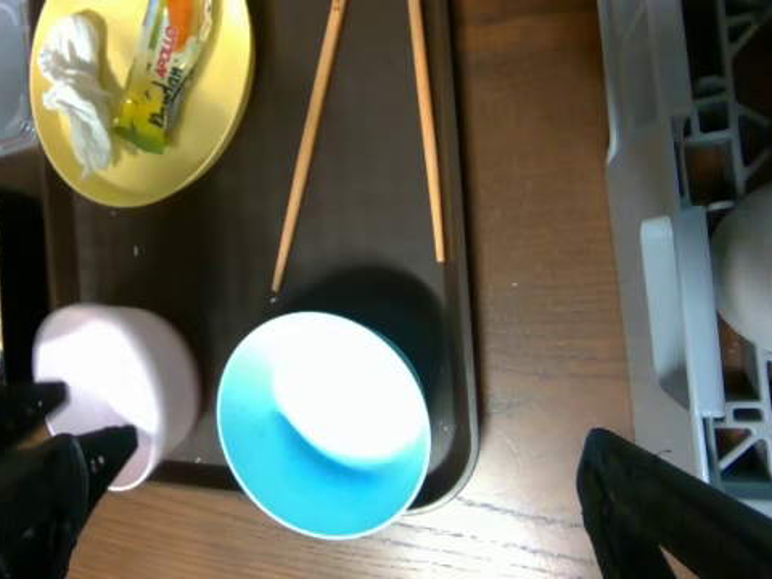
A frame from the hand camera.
(1) How far away does the blue bowl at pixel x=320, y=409 sit from the point where this was shot?
Solution: 31.4 centimetres
(2) To center the gripper on the green-and-orange packet, go left or right?
Solution: left
(3) In the tool frame, what's the up-or-down component of the offset to the green-and-orange packet from the tool axis?
Solution: 5.7 centimetres up
(4) How far is the green-and-orange packet from where the picture was taken?
Solution: 34.0 centimetres
